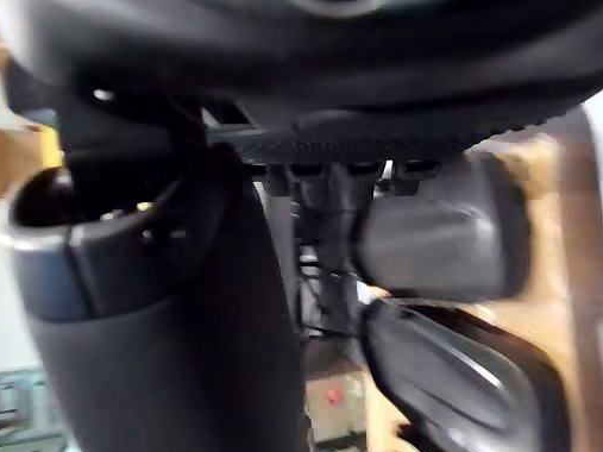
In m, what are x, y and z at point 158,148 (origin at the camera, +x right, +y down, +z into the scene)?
(-0.021, -0.011, 0.054)

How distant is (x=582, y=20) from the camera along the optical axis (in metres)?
0.043

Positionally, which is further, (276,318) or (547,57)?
(276,318)

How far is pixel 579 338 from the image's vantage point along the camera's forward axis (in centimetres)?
25.1

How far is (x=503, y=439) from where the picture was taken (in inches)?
10.37

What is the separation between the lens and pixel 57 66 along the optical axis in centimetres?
4.9

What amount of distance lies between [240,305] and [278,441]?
31 mm

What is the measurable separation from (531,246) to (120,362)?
302 mm

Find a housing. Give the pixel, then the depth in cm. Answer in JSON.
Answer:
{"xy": [468, 384], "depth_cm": 29.2}

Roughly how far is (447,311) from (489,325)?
0.123 ft

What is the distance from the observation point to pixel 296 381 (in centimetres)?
7.7

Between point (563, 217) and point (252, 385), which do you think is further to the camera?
point (563, 217)

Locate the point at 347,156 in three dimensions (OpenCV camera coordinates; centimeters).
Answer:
(1.0, -1.5, 8.0)

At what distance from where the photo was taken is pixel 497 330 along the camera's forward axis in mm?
295

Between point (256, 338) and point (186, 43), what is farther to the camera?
point (256, 338)

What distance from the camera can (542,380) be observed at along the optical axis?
249mm

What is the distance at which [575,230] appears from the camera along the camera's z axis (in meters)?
0.250

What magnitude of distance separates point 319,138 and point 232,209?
21 mm
